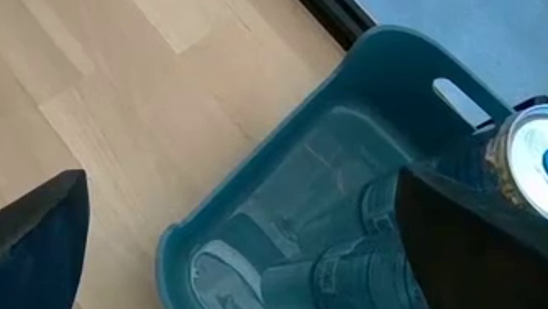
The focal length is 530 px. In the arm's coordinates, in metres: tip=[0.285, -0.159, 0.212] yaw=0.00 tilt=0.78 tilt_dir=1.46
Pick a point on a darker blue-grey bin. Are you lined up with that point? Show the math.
Darker blue-grey bin: pixel (328, 209)
Where the gripper would land if lowered straight down: (177, 289)
Offset right in the picture ≈ 0.095 m
Offset up in the picture ≈ 0.050 m
Picture right, in the arm's axes = (cos(yaw), sin(yaw)) = (cos(0.00), sin(0.00)) = (1.000, 0.000)
Picture up, in the arm's axes = (-sin(yaw), cos(yaw)) = (0.000, 1.000)
Move = offset right × picture right + offset up × picture up = 0.095 × (1.000, 0.000) + 0.050 × (0.000, 1.000) = (0.095, 0.050) m
Goal = tip + move = (0.285, -0.159) + (0.095, 0.050) = (0.380, -0.109) m
Length of the move = √(0.095² + 0.050²) = 0.107 m
Lined up (within 0.02 m)? 0.107 ≥ 0.02, so no
